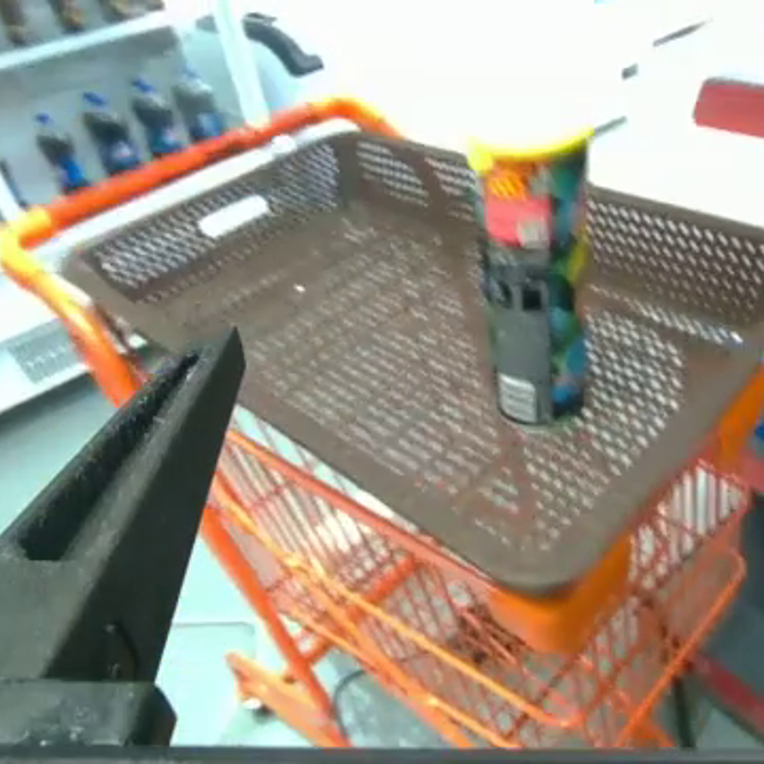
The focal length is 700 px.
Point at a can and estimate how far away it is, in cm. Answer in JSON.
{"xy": [531, 179], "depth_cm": 34.8}
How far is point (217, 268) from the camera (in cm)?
64.9
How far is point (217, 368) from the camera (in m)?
0.12
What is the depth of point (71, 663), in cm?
7.1
